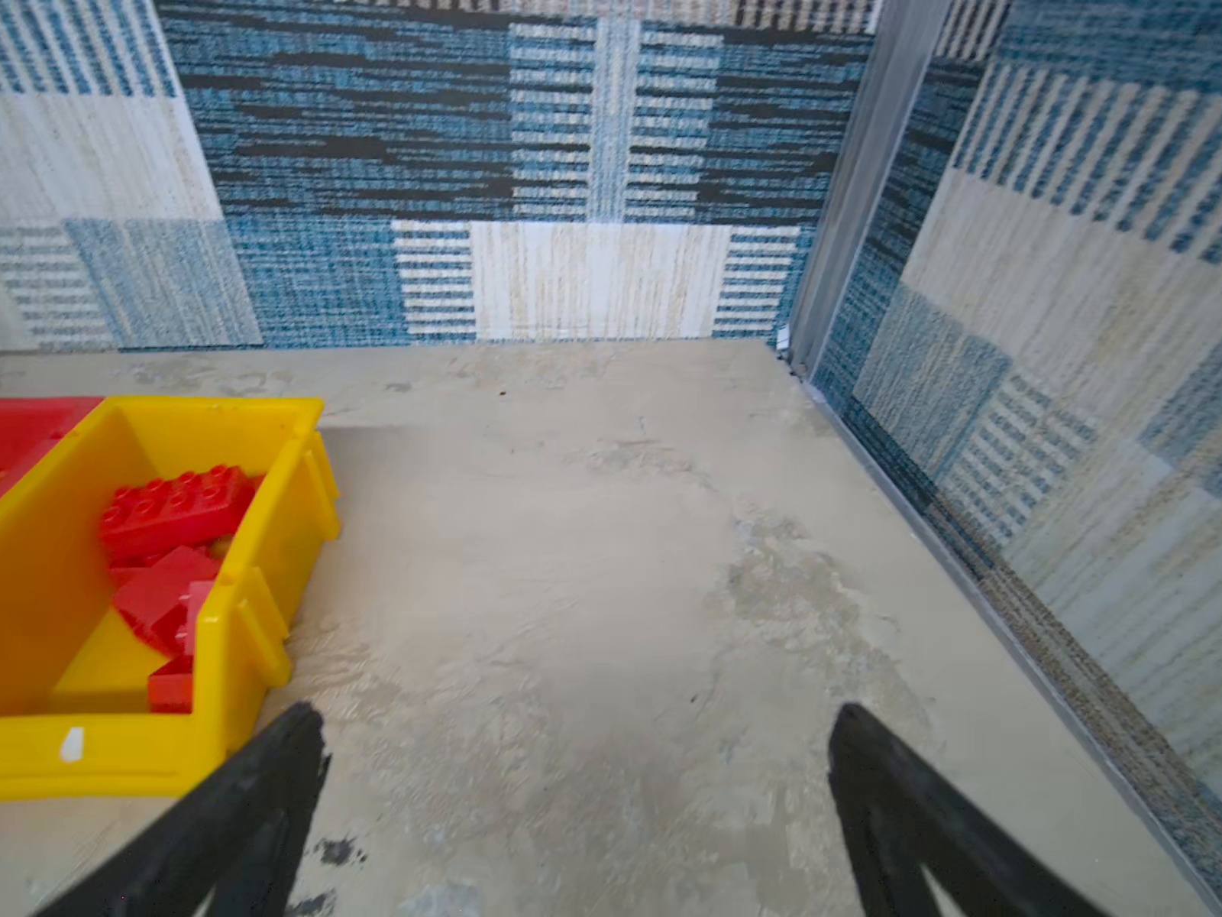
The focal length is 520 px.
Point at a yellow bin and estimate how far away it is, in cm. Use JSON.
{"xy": [7, 663], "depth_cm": 22.2}
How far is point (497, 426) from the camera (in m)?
0.42
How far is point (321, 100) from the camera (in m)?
0.41
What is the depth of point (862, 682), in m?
0.28
